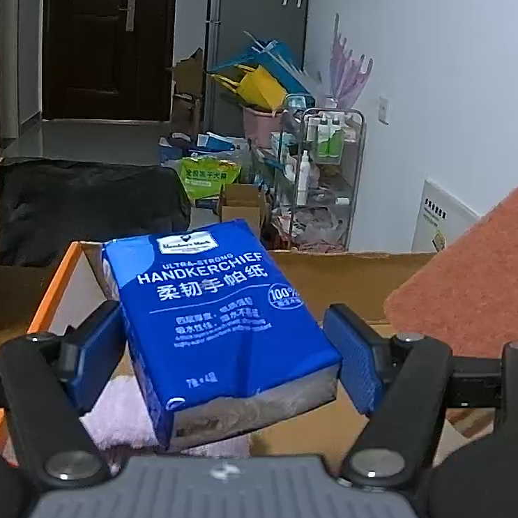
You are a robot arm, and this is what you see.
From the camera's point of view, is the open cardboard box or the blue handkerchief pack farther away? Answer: the open cardboard box
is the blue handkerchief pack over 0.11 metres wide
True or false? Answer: false
